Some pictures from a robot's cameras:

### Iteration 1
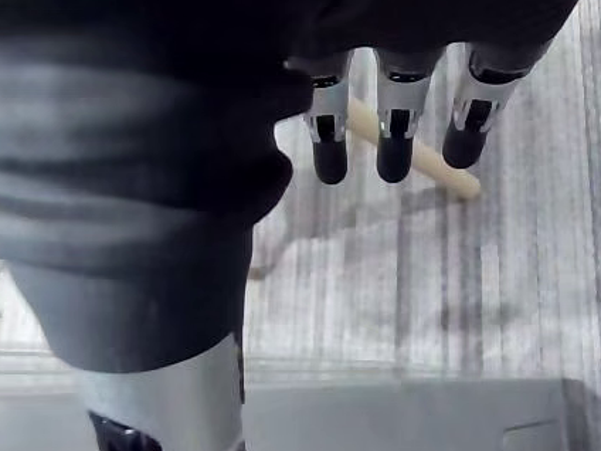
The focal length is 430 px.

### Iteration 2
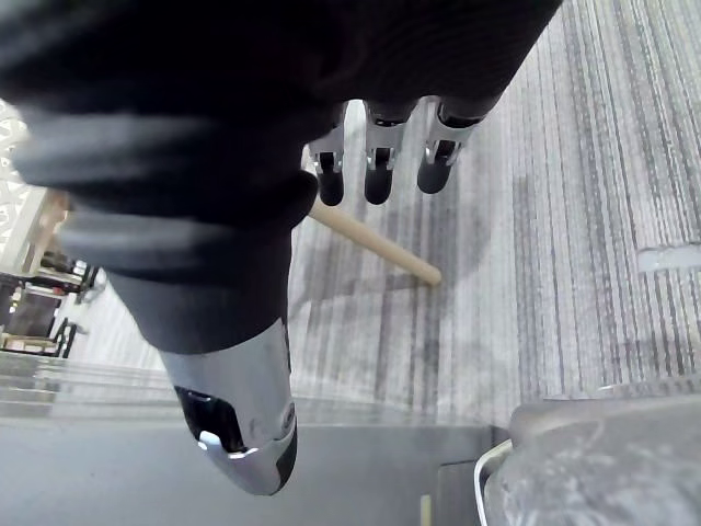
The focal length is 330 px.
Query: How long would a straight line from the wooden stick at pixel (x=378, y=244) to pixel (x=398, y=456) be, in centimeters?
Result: ~25.8cm
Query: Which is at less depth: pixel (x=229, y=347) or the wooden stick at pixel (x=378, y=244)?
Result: pixel (x=229, y=347)
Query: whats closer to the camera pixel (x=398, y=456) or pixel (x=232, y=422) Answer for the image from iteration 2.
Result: pixel (x=232, y=422)
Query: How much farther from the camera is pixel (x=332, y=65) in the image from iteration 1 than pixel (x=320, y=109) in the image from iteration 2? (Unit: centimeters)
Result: 6.9cm
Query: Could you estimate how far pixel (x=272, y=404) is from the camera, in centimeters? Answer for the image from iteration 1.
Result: ~16.8cm
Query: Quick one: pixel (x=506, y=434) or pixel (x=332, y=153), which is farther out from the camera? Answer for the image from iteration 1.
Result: pixel (x=506, y=434)
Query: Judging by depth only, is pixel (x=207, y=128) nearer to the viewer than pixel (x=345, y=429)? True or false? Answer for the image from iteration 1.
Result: true
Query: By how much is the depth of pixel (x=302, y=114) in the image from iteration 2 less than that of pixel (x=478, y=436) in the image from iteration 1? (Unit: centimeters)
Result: 20.1cm
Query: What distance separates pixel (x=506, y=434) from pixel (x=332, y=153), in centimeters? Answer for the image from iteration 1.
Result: ~24.6cm
